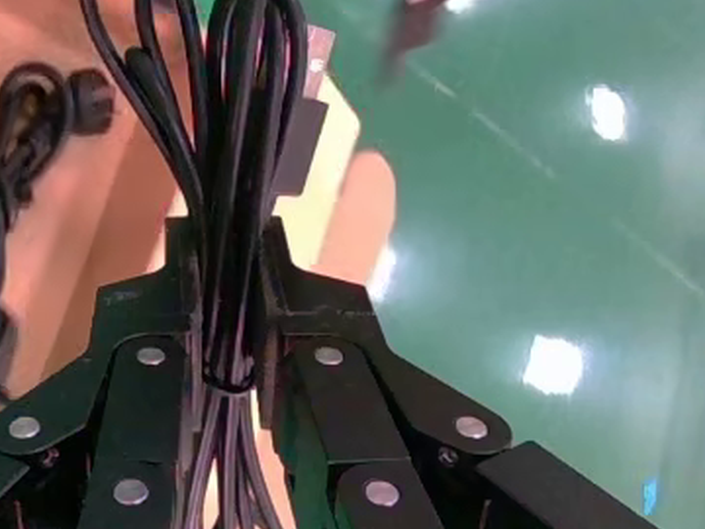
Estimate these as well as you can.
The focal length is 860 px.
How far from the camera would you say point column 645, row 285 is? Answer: around 34.6 inches
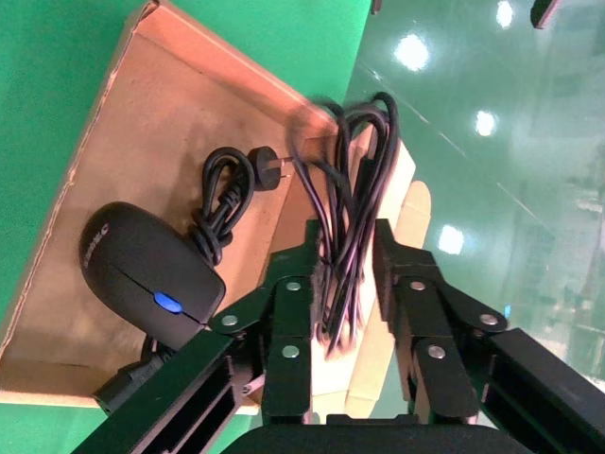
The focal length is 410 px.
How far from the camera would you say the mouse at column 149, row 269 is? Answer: around 10.2 inches
